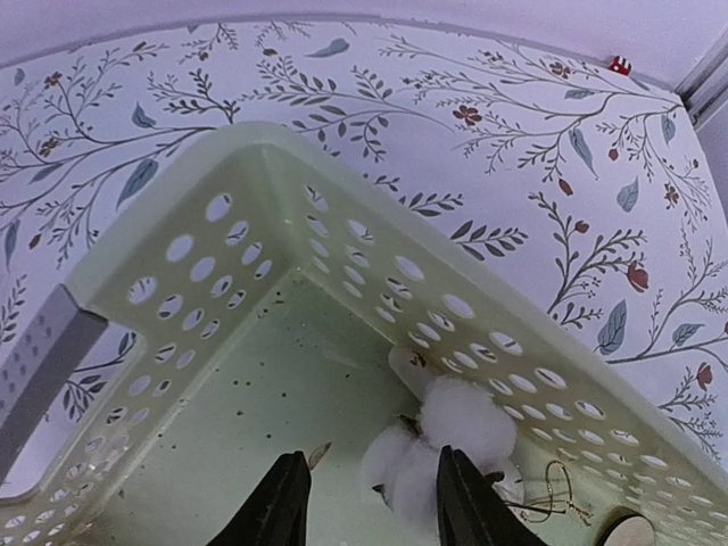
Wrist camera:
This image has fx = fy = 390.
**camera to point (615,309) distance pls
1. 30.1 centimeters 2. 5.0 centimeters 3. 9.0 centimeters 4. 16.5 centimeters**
4

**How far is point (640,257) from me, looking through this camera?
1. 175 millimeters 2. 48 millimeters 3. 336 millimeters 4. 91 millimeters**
1

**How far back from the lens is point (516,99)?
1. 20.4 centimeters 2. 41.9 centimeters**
1

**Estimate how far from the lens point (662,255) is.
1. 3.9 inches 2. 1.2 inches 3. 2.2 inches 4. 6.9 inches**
4

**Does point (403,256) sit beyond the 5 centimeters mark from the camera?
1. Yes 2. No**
1

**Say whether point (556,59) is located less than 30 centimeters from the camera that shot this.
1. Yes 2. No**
1

